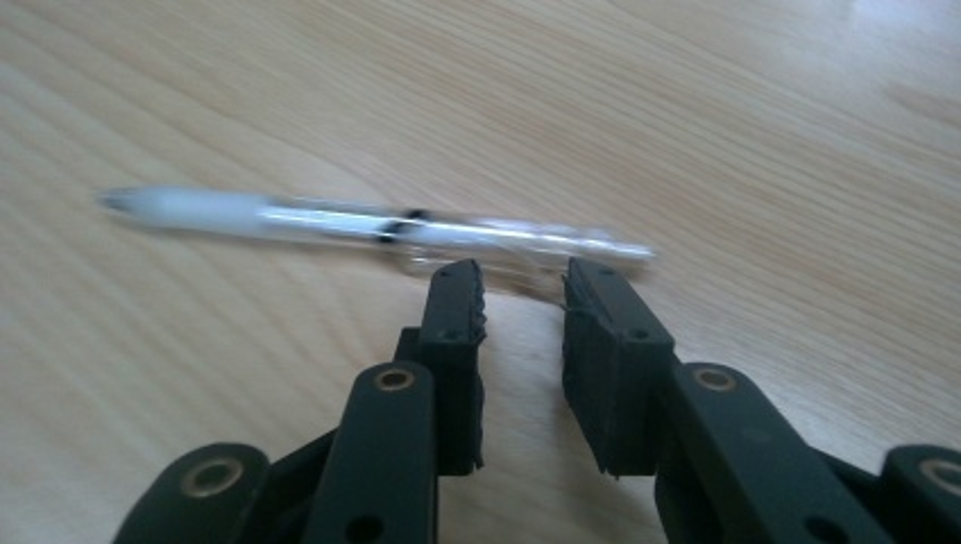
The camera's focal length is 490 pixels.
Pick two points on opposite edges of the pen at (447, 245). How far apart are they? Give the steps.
True size ~ 14.2 cm
Opposite edges: (108, 208), (637, 266)
Size in pixels = sqrt((637 - 108)**2 + (266 - 208)**2) = 532 px
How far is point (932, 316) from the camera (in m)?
0.108
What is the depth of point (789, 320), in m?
0.111
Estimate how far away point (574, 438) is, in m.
0.106
